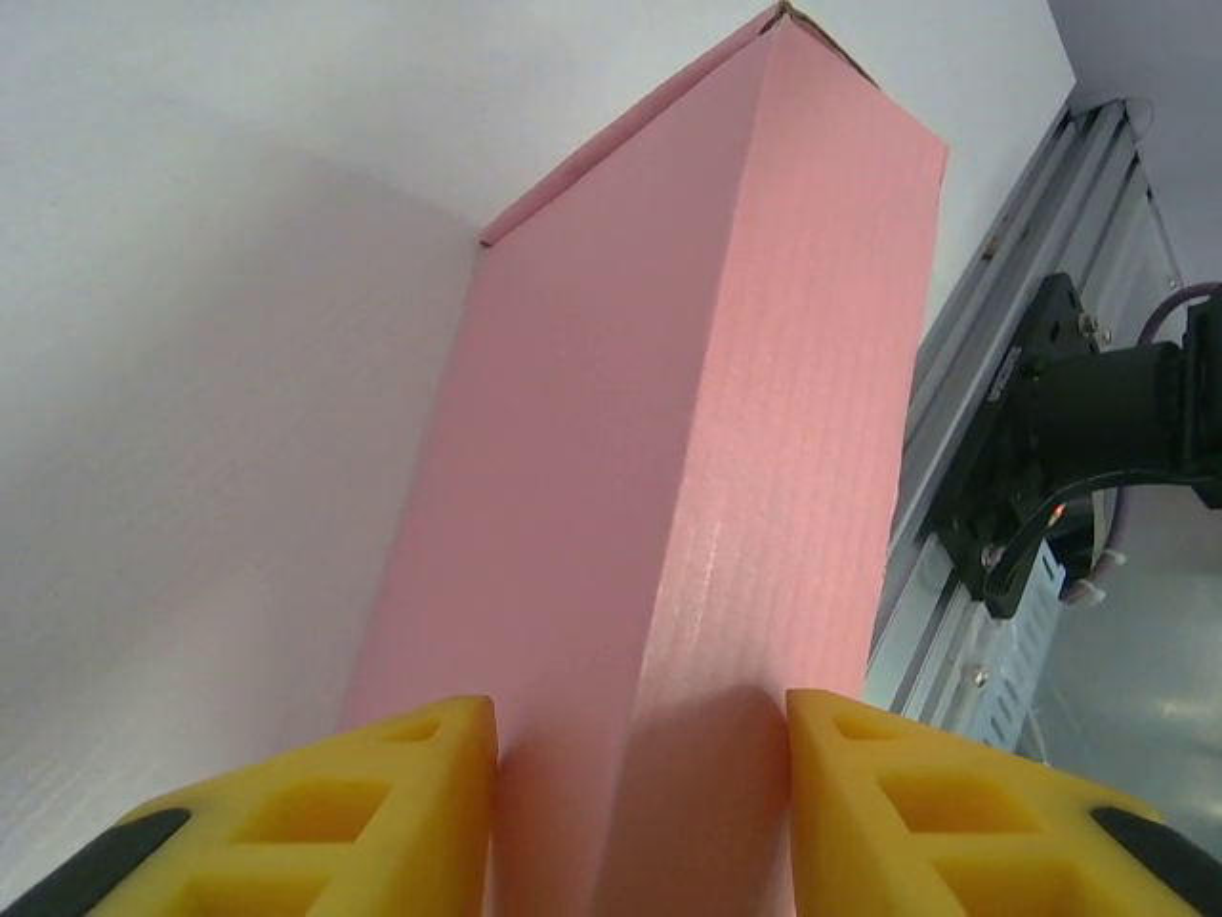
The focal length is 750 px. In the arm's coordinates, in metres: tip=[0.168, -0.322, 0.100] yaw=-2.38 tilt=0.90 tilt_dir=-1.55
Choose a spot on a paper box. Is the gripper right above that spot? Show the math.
Paper box: pixel (642, 545)
Spot straight below the gripper: (620, 736)
Offset right in the image ≈ -0.005 m, after correcting for the viewing angle (in raw pixels, the point is right of the landing spot)
Offset up in the image ≈ 0.024 m
Image right, in the arm's axes = (cos(yaw), sin(yaw)) = (cos(-2.38), sin(-2.38)) = (-0.724, -0.690)
Image up, in the arm's axes = (-sin(yaw), cos(yaw)) = (0.690, -0.724)
Move = offset right × image right + offset up × image up = -0.005 × (-0.724, -0.690) + 0.024 × (0.690, -0.724) = (0.020, -0.014) m
Goal = tip + move = (0.168, -0.322) + (0.020, -0.014) = (0.188, -0.336) m
Distance to move = √(0.020² + (-0.014)²) = 0.024 m
Lined up (within 0.02 m)? 0.024 ≥ 0.02, so no
